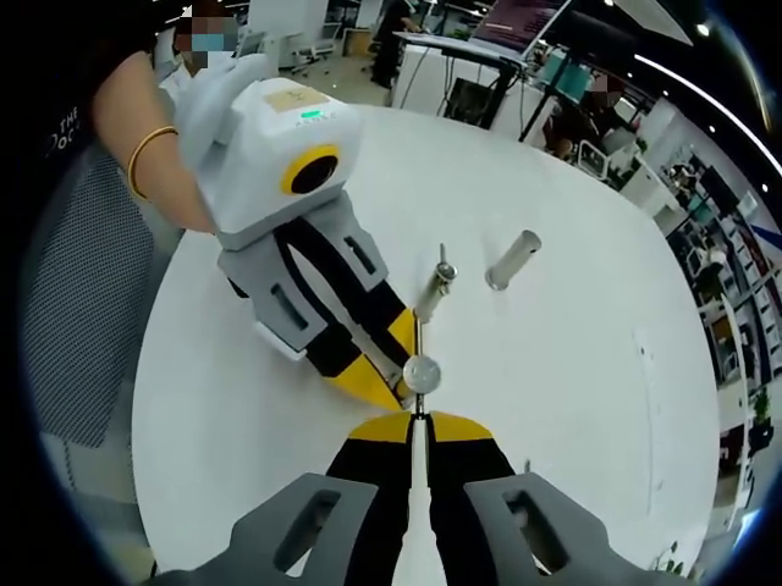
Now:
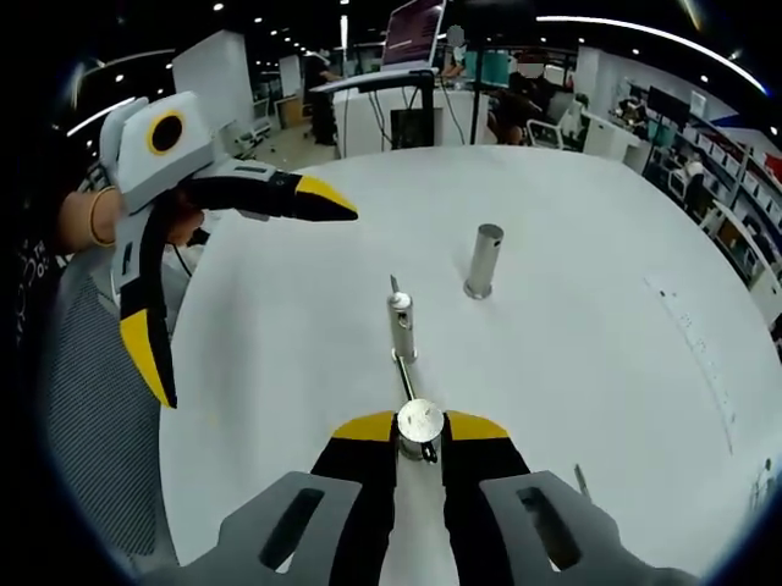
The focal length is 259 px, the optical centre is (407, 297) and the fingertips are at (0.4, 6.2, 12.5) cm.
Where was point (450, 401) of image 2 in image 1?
[447, 369]
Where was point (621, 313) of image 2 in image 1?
[606, 353]
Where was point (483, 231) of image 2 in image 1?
[525, 235]
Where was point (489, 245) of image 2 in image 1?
[525, 249]
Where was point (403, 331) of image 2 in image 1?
[437, 296]
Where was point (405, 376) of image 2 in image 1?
[417, 333]
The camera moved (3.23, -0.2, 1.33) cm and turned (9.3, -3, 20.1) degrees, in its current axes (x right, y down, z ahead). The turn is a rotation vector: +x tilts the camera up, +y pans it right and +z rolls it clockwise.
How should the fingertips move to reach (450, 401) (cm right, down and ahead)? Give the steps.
Match in image 1: (447, 369)
Lens distortion: small
Corrected for the turn = (447, 369) rotated by (-9.3, 3, -20.1) degrees = (495, 395)
Disparity in x = 495 − 450 = 45 px
Pixels from centre = 495 − 407 = 88 px
Depth = (focal length × move right − pixels from centre × move ahead) ÷ disparity = (259 × 3.23 − 88 × 1.33) ÷ 45 = (836.57 − 117.04) ÷ 45 = 719.53 ÷ 45 = 16.0 cm
Right of the camera ≈ 2.8 cm
Down from the camera ≈ 6.9 cm
From the fingertips = (right, down, depth) − fingertips = (2.8, 6.9, 16.0) − (0.4, 6.2, 12.5) = (2.4, 0.7, 3.5) cm
Between the fingers? no
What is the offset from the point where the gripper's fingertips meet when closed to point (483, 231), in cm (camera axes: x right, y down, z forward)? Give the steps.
Match in image 1: (525, 235)
Lens distortion: too large to triangulate
Estimated depth ≈ 17.7 cm
Right of the camera ≈ 5.5 cm
Down from the camera ≈ -4.8 cm
From the fingertips = (right, down, depth) − fingertips = (5.5, -4.8, 17.7) − (0.4, 6.2, 12.5) = (5.1, -11.0, 5.2) cm
Between the fingers? no
